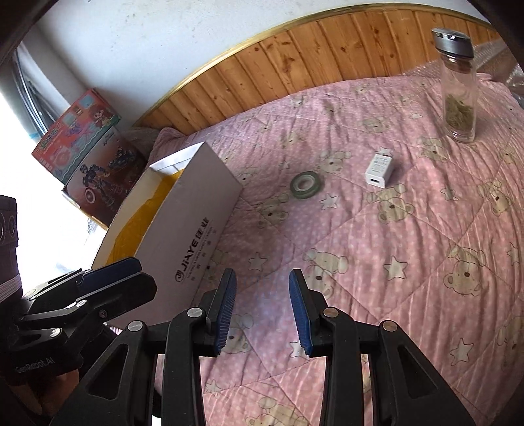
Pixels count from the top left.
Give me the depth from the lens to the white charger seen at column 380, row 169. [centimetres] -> 22.5
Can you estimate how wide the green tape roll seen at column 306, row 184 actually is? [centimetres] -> 5.0
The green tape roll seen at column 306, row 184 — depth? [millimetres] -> 299
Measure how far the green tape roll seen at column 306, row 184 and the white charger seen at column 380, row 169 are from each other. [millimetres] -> 114
